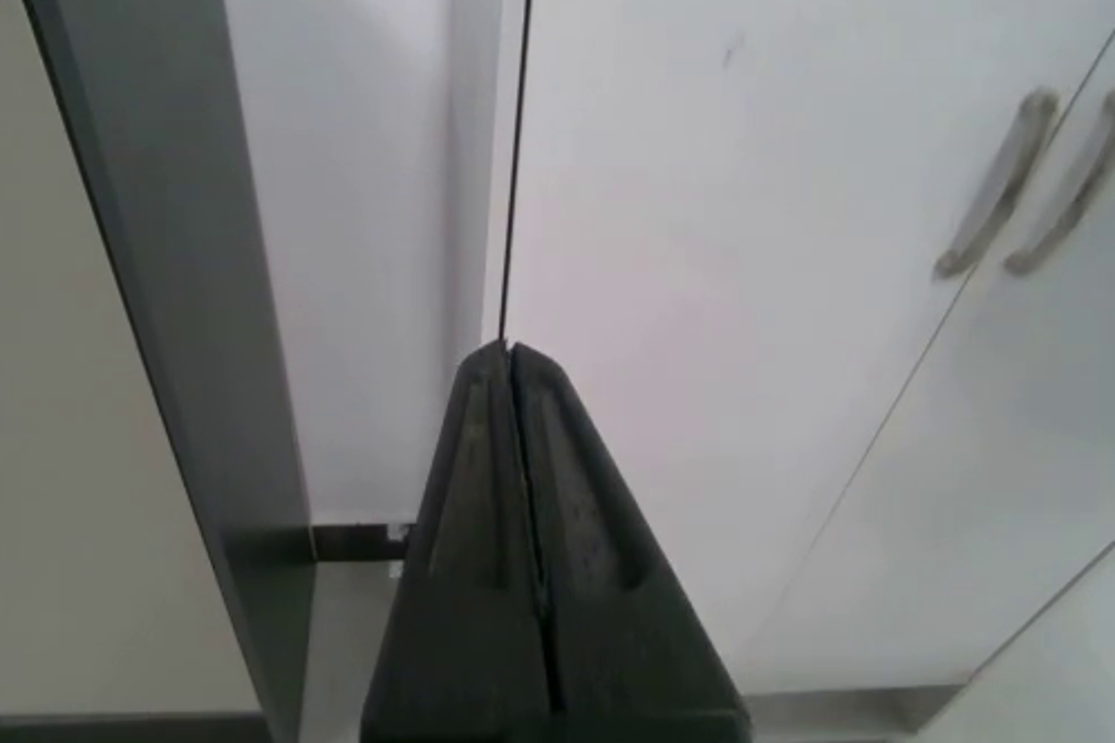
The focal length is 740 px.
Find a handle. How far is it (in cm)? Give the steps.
Location: (992, 209)
Edges: (953, 276), (1051, 92)
Span in the image = sqrt((1051 - 953)^2 + (276 - 92)^2) = 208 px
Actual span ≈ 6.5 cm
Depth = focal length * actual span / span in the image = 740 * 6.5 / 208 = 23.1 cm
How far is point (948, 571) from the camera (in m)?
0.413
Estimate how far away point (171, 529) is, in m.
0.335
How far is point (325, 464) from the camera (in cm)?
60.1
